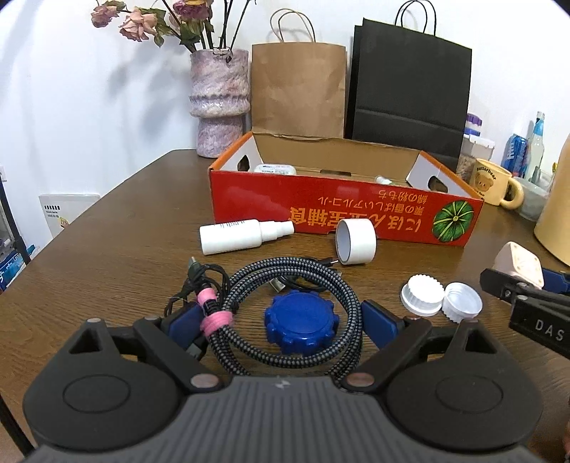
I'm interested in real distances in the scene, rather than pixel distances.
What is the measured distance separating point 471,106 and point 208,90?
0.653m

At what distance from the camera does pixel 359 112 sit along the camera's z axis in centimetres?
47.1

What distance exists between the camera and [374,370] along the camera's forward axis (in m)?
0.064

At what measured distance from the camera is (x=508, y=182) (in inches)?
16.29

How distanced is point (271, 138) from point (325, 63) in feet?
0.705

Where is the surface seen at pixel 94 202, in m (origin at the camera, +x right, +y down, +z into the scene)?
(-0.677, -0.125, 0.767)

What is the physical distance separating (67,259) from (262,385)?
0.311 m

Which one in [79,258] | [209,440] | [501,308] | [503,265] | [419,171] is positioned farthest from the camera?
[419,171]

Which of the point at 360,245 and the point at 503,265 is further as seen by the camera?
the point at 360,245

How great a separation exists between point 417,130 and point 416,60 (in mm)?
153

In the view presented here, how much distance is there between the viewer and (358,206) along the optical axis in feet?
0.911

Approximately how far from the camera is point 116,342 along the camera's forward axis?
3.10 inches

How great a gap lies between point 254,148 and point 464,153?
1.552 ft

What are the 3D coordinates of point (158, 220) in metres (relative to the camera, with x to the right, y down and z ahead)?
(-0.163, -0.022, 0.319)

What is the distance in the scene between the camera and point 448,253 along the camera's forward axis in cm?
28.4

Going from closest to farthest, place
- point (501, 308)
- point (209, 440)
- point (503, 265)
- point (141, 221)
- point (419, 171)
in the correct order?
point (209, 440) < point (503, 265) < point (501, 308) < point (141, 221) < point (419, 171)

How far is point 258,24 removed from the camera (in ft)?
1.555

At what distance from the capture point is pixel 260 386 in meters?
0.057

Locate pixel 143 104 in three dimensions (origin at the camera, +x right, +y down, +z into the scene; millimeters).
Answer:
(-389, -368, 595)

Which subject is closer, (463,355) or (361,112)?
(463,355)

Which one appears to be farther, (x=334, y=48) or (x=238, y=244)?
(x=334, y=48)

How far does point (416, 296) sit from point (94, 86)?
0.927 meters

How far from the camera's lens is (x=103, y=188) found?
74.6 centimetres
